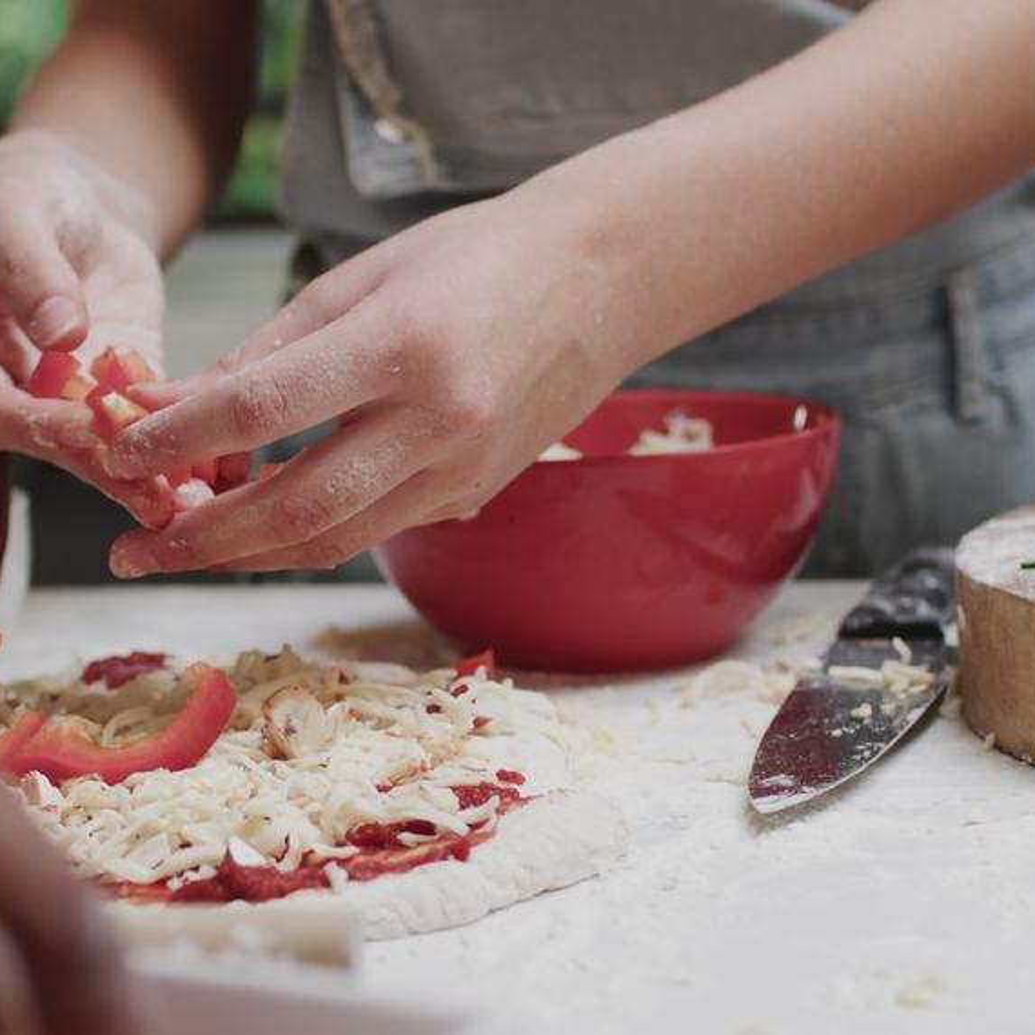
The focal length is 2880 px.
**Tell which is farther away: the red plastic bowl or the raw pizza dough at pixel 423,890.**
the red plastic bowl

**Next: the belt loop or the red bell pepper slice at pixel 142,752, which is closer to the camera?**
the red bell pepper slice

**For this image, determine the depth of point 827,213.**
1.041 m

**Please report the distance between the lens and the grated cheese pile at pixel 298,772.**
0.913 m

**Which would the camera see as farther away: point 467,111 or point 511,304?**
point 467,111

